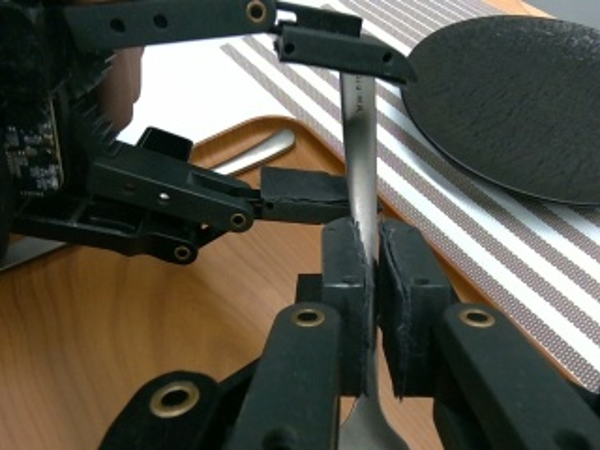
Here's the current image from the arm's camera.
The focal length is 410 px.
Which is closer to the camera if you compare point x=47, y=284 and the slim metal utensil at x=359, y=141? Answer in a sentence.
Between point x=47, y=284 and the slim metal utensil at x=359, y=141, the lens is nearest to the slim metal utensil at x=359, y=141.
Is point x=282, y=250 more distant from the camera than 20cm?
Yes
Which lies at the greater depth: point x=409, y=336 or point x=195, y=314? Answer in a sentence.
Given point x=409, y=336 and point x=195, y=314, the farther one from the lens is point x=195, y=314.
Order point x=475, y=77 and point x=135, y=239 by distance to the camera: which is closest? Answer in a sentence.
From the camera's viewpoint, the closer of point x=475, y=77 and point x=135, y=239 is point x=135, y=239.
